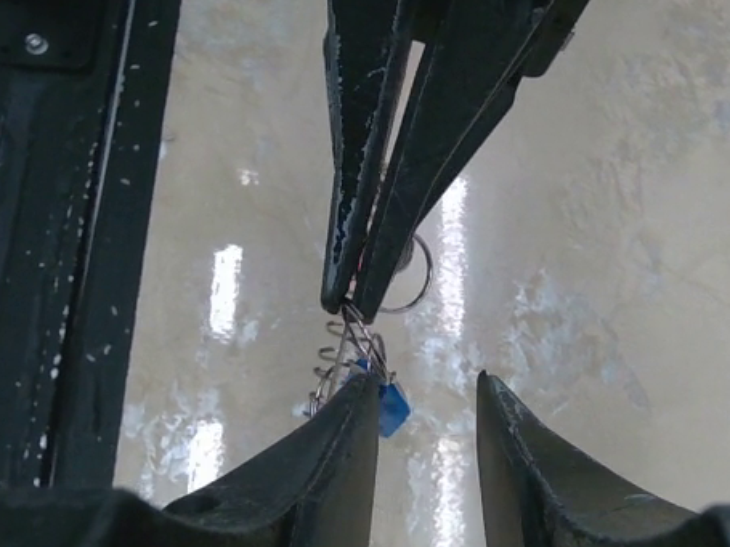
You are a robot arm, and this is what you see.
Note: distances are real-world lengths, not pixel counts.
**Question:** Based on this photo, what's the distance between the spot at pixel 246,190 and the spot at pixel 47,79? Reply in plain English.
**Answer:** About 6.3 in.

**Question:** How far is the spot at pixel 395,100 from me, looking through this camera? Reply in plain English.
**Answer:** Maybe 5.1 in.

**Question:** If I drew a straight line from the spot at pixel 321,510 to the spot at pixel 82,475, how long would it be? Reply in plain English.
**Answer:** Best guess: 14.4 in.

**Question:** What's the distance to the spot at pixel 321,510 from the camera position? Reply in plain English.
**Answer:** About 2.9 in from the camera.

